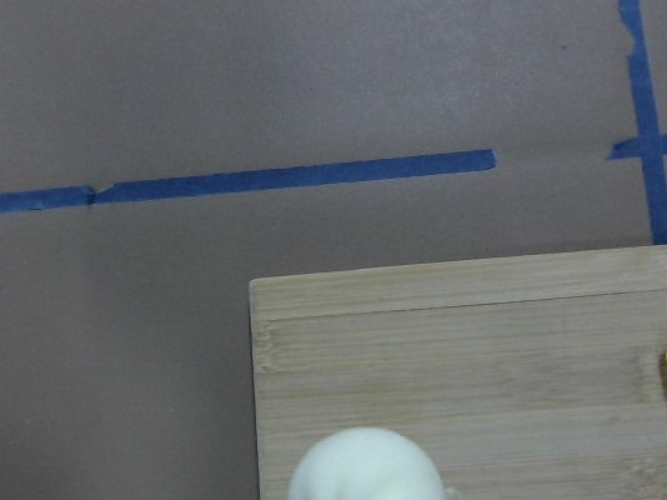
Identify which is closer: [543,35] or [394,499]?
[394,499]

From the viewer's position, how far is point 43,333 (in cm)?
27.5

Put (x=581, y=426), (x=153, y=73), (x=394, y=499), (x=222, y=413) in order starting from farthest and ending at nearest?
(x=153, y=73) → (x=222, y=413) → (x=581, y=426) → (x=394, y=499)

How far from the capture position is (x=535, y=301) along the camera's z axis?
0.25 metres

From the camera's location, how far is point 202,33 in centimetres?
29.3

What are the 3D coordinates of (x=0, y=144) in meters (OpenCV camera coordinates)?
(-0.167, -0.053, 0.290)

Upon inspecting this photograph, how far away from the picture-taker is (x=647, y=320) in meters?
0.25

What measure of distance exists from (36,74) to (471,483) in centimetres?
28.6

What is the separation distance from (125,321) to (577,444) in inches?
8.27

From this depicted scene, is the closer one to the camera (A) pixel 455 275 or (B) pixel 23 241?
(A) pixel 455 275

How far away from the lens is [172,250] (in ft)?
0.91

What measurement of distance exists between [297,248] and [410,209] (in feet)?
0.18

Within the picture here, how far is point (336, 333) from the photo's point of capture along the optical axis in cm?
25.5

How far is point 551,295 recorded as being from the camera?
0.25m

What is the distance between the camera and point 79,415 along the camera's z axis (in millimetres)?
269

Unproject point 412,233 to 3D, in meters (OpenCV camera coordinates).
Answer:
(0.037, -0.008, 0.273)

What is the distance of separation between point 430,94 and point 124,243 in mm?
165

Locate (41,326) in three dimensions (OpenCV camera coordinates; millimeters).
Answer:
(-140, 37, 276)

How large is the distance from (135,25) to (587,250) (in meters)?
0.24

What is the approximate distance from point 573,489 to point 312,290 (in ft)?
0.45

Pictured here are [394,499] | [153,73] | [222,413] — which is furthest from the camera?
[153,73]

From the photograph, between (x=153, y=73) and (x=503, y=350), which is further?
(x=153, y=73)

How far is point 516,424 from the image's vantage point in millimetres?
244
